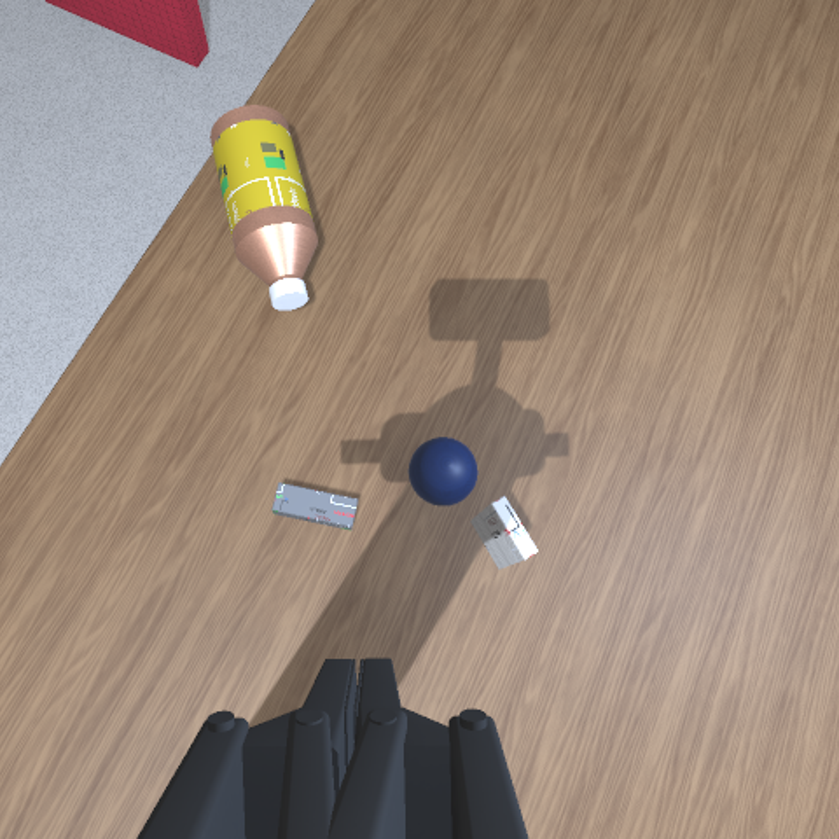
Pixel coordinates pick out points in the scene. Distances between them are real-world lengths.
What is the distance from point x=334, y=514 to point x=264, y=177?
roughly 11 inches
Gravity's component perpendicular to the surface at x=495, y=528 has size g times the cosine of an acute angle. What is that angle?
roughly 89 deg
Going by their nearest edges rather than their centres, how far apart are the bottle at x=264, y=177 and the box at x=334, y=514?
roughly 6 inches
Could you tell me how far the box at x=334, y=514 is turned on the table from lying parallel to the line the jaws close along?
roughly 12 deg
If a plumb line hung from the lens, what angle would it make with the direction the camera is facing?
roughly 18 deg
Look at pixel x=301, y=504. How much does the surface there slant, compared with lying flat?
roughly 1 deg
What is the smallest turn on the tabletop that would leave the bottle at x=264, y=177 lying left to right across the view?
roughly 75 deg
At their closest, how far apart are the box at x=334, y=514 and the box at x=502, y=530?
roughly 4 inches
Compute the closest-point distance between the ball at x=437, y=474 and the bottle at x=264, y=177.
roughly 6 inches
